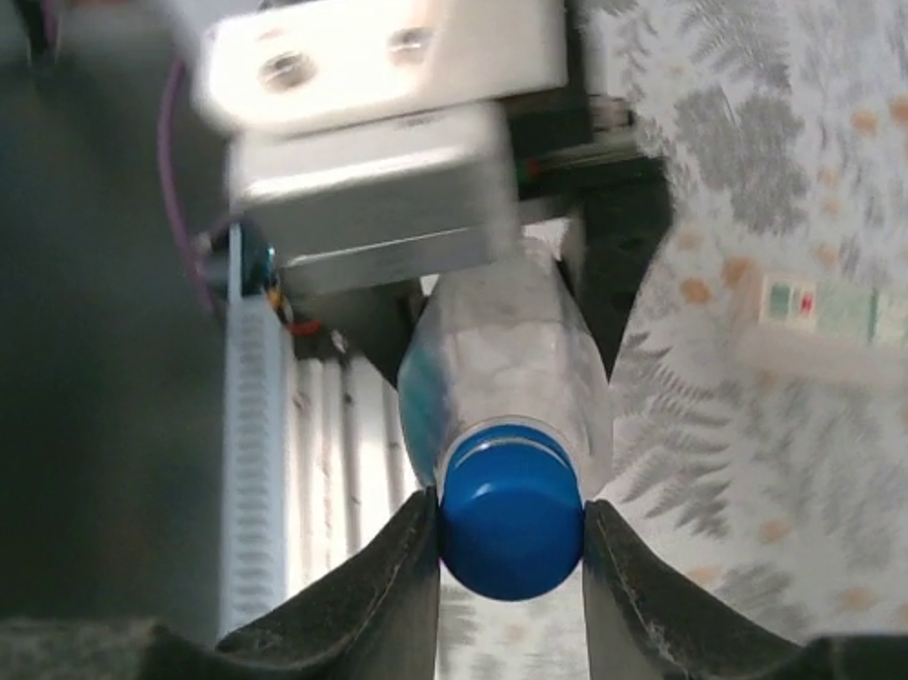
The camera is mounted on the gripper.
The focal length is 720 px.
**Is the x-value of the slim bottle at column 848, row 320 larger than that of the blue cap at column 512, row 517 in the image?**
yes

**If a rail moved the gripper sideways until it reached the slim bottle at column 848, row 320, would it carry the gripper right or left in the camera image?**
right

